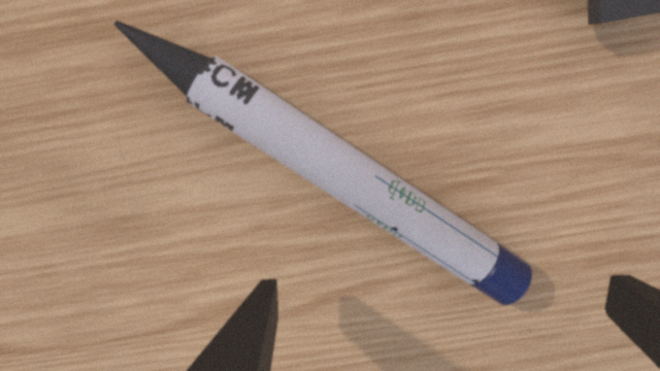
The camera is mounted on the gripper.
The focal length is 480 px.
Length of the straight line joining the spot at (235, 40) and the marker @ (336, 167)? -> The distance separating the spot at (235, 40) and the marker @ (336, 167) is roughly 4.0 centimetres.
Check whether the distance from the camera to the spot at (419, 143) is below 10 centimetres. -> No
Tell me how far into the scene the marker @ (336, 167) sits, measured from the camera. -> In camera coordinates, the marker @ (336, 167) has a depth of 11.1 centimetres.
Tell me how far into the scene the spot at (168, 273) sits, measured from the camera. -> The distance between the lens and the spot at (168, 273) is 13.2 centimetres.
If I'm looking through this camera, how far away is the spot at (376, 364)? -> The range from the camera to the spot at (376, 364) is 13.9 centimetres.
